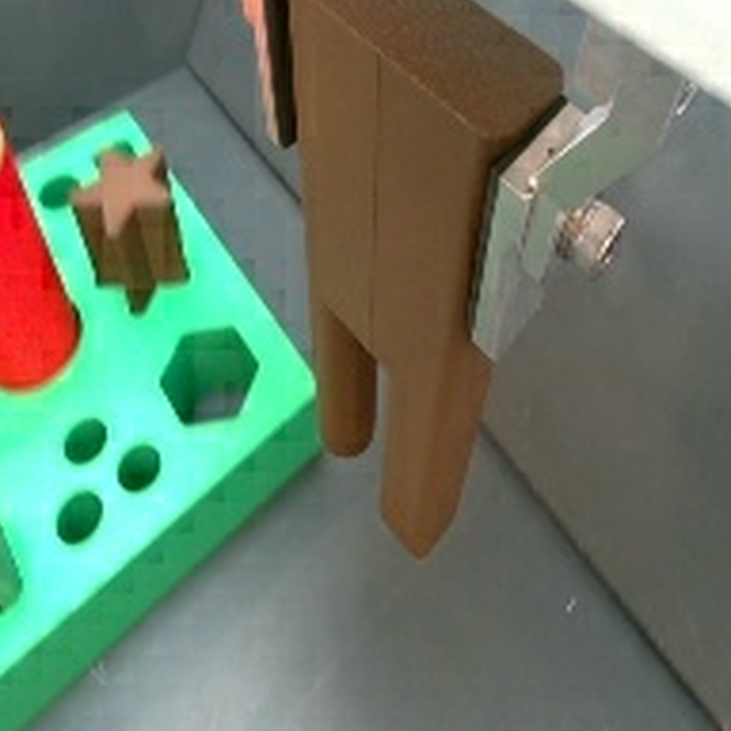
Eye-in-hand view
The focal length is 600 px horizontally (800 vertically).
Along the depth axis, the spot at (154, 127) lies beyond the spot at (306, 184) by 325 mm.
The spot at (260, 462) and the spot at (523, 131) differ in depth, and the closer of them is the spot at (523, 131).
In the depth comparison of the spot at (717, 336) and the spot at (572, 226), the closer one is the spot at (572, 226).
